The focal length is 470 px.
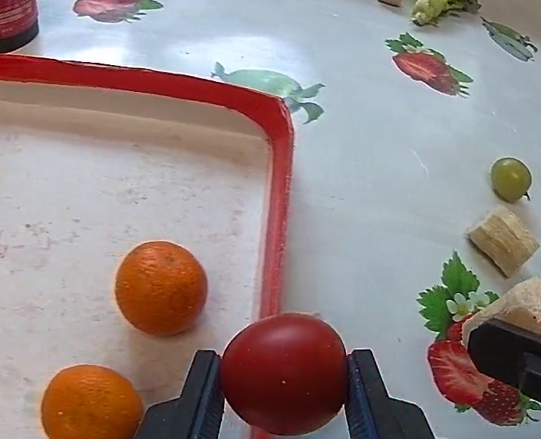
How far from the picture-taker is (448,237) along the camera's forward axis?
0.25 meters

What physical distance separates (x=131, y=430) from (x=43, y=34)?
298mm

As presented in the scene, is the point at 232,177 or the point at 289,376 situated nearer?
the point at 289,376

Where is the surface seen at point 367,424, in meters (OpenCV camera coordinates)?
(0.020, 0.042, 0.089)

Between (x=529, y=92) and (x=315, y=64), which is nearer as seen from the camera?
(x=315, y=64)

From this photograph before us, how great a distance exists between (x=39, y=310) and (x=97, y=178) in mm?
77

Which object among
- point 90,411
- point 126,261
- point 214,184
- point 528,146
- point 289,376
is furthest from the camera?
point 528,146

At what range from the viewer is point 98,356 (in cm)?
17.2

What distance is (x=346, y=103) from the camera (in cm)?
31.0

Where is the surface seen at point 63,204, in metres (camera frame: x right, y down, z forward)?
(-0.100, -0.008, 0.213)

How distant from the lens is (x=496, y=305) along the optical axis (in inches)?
5.71

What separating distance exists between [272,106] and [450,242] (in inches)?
4.83

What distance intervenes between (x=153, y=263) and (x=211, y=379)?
70 millimetres

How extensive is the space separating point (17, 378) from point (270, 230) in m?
0.13

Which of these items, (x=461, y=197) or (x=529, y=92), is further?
(x=529, y=92)

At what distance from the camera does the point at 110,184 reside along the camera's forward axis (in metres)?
0.23

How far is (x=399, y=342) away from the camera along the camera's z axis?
0.20m

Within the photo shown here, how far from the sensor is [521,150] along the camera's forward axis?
1.066 ft

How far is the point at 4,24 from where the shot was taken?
0.27 metres

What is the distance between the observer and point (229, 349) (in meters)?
0.12

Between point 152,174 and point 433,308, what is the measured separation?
156 mm

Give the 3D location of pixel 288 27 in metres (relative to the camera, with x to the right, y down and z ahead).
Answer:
(0.014, -0.158, 0.366)

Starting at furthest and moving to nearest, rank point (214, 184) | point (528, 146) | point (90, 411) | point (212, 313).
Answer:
point (528, 146) → point (214, 184) → point (212, 313) → point (90, 411)
